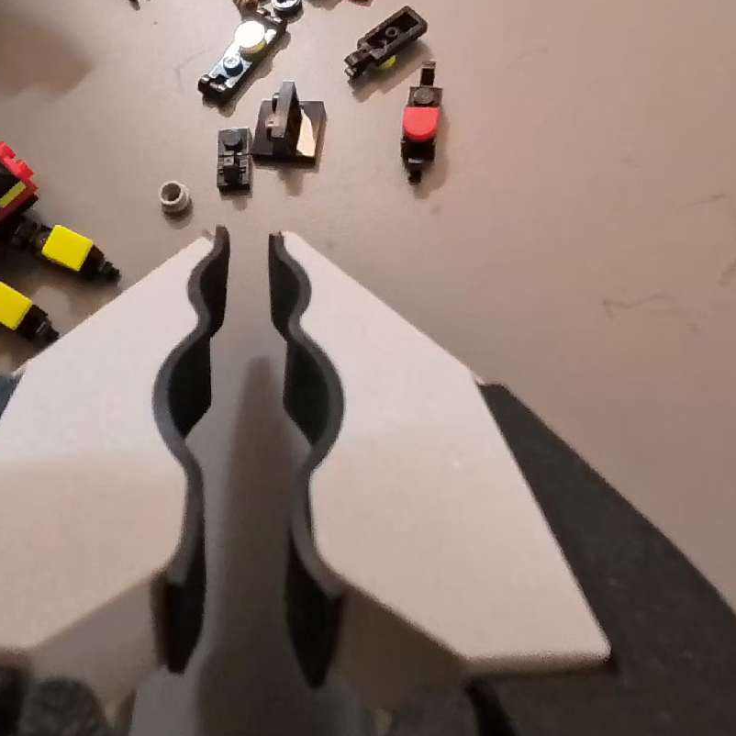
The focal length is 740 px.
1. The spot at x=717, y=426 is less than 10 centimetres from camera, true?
no
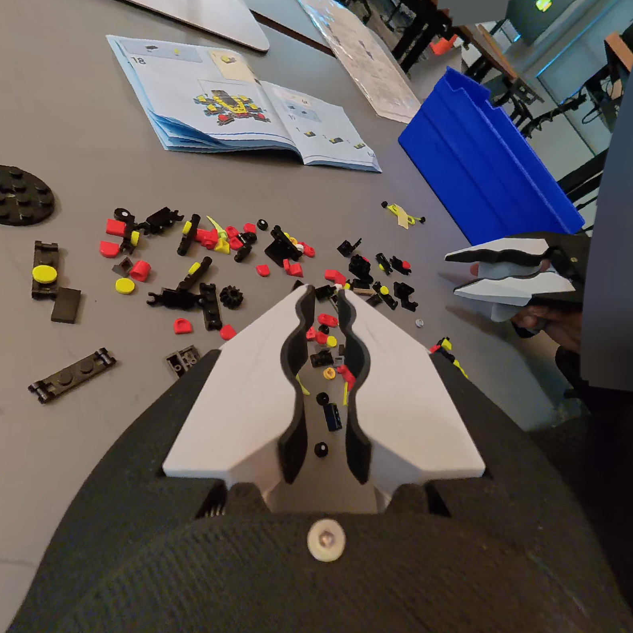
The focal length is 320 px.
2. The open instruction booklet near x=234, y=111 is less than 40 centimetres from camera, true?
yes
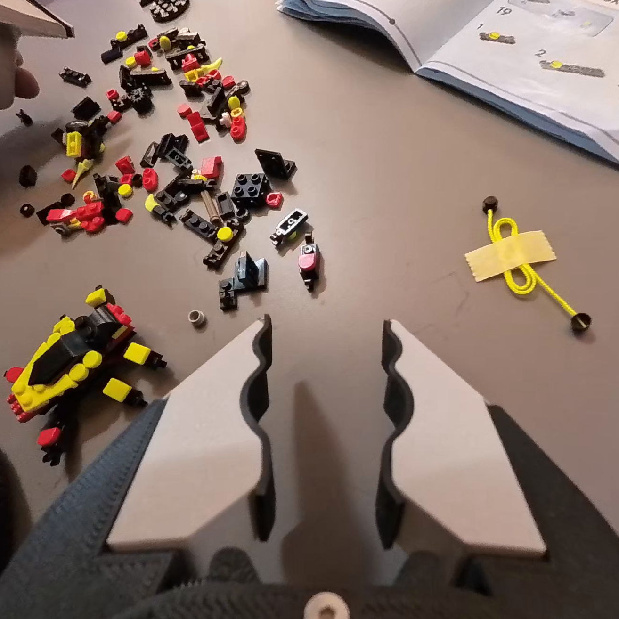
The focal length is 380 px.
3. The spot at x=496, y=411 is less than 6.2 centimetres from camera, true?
no
